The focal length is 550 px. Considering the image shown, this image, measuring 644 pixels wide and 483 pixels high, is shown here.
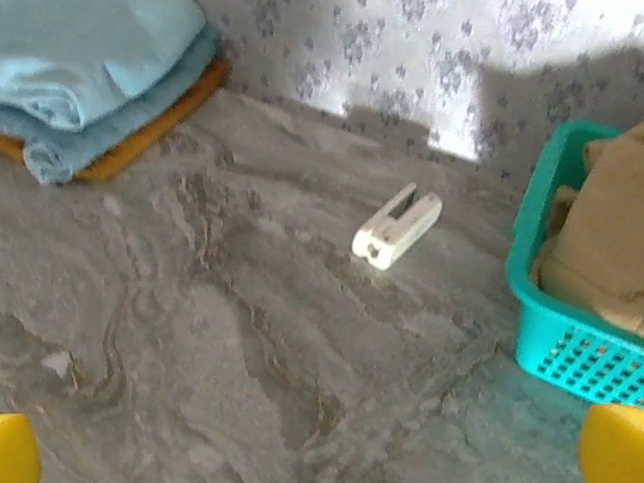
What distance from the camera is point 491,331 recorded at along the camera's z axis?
0.460 m

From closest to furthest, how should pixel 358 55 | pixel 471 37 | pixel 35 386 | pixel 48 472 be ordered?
pixel 48 472, pixel 35 386, pixel 471 37, pixel 358 55

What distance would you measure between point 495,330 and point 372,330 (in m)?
0.103

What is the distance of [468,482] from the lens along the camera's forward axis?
0.365 m

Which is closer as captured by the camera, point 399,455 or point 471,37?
point 399,455

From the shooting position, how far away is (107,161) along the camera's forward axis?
0.547 meters

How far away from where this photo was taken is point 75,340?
1.345ft

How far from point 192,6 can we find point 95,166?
0.261 meters

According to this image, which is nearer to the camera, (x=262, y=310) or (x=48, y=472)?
(x=48, y=472)

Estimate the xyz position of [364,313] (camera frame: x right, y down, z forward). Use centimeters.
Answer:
(3.5, 5.9, 46.0)

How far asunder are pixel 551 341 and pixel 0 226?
46.8 cm

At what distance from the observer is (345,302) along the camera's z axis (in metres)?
0.467

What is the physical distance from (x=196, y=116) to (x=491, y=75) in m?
0.337

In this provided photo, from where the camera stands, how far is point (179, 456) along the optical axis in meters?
0.356

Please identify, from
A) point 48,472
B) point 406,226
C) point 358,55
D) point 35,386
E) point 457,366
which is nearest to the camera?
point 48,472

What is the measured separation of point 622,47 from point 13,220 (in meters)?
0.584

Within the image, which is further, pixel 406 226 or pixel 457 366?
pixel 406 226

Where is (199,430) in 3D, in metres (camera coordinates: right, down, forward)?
(-0.083, 0.127, 0.371)

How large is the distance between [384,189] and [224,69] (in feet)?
0.912

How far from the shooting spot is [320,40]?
0.633 metres

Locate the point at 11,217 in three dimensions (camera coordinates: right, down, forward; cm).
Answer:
(-28.7, -2.2, 49.6)

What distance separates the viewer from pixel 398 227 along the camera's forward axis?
1.638 ft

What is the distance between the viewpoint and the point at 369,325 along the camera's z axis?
451mm
